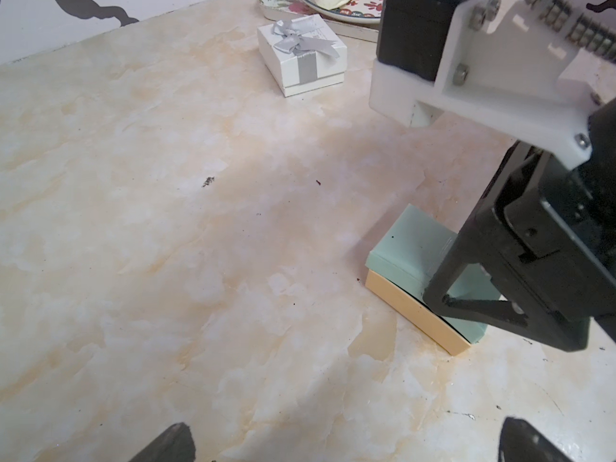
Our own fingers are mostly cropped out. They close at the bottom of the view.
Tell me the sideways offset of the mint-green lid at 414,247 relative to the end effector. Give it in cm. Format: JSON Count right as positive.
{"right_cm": 4.5}
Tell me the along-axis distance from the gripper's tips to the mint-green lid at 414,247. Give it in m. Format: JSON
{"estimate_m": 0.121}
